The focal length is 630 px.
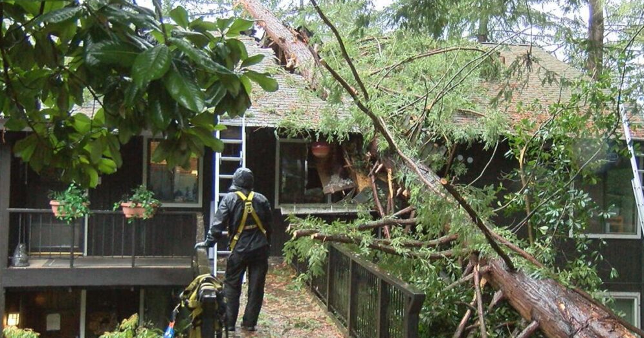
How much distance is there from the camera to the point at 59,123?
296cm

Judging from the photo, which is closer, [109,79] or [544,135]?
[109,79]

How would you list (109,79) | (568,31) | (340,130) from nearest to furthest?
(109,79) < (568,31) < (340,130)

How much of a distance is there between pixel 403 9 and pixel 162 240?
22.4 ft

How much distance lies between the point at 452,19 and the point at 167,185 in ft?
24.1

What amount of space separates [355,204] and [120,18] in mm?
8887

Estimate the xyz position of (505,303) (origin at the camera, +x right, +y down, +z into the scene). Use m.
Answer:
(1.92, 1.41, 6.57)

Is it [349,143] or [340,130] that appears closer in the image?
[340,130]

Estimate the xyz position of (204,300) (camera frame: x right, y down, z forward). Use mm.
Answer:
(-924, 1030, 4932)

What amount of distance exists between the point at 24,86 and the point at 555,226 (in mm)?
5784

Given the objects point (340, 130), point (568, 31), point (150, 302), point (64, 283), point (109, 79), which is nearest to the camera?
point (109, 79)

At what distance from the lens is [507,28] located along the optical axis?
721 centimetres

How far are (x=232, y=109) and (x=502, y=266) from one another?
440 cm

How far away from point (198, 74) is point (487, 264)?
4690 millimetres

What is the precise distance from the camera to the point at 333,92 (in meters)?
6.61

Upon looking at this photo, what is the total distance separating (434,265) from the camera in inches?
267

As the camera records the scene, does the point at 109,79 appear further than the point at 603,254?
No

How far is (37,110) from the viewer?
3.04 m

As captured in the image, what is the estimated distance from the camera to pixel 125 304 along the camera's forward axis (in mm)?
12476

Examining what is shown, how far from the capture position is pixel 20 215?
1049 centimetres

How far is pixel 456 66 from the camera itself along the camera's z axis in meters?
7.95

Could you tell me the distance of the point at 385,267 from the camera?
22.9ft

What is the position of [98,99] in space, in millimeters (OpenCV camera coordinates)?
(-939, -294, 2644)
